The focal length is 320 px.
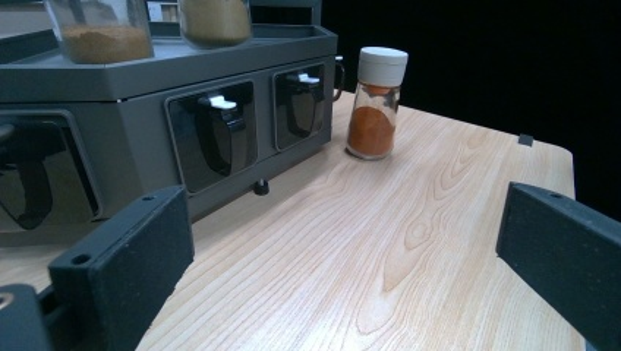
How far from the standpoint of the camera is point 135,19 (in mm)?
216

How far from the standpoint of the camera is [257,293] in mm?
229

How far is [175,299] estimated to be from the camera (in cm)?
21.9

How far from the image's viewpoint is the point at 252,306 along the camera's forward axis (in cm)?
21.9

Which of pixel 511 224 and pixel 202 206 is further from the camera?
pixel 202 206

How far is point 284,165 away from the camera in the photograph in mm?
369

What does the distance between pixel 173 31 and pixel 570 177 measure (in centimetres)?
58.7

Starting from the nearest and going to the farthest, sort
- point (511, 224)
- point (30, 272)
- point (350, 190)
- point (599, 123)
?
point (511, 224) < point (30, 272) < point (350, 190) < point (599, 123)

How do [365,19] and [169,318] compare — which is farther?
[365,19]

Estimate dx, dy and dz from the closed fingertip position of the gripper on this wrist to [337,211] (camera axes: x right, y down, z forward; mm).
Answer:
(18, 30, 211)

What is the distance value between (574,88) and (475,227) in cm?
69.9

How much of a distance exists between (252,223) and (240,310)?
96 millimetres

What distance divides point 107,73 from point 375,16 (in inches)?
42.72

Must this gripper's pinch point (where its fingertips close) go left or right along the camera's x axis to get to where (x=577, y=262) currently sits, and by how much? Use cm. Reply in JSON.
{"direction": "right", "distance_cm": 5.0}

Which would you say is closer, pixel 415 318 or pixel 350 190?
pixel 415 318

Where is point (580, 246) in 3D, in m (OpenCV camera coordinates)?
(0.061, 0.016, 0.071)

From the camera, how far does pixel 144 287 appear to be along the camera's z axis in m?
0.070

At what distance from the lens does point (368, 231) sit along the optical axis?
299mm

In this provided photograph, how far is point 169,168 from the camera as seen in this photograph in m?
0.246

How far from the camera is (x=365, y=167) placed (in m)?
0.415

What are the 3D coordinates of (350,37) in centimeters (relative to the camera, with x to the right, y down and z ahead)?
(15.5, -52.2, 119.5)

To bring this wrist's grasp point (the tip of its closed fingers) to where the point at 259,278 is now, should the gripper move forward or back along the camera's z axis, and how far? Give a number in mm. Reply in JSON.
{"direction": "forward", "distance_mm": 128}

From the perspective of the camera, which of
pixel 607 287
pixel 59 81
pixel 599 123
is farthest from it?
pixel 599 123

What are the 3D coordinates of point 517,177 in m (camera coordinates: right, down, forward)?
(0.275, 0.003, 0.417)

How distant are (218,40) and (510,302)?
0.321 metres

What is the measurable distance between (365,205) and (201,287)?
0.182 meters

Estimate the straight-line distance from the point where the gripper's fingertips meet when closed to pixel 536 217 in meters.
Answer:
0.057
